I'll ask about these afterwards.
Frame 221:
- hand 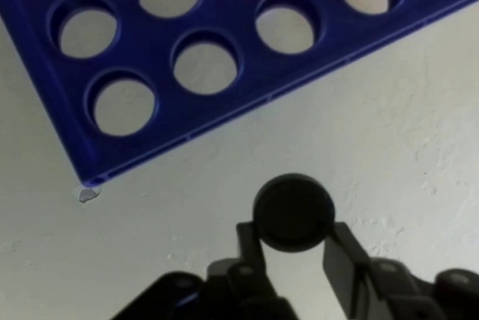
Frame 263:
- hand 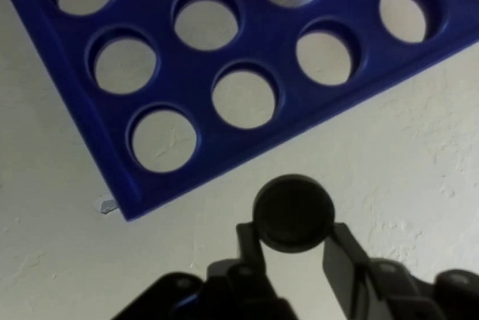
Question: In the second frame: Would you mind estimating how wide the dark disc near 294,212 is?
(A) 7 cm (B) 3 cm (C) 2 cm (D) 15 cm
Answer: B

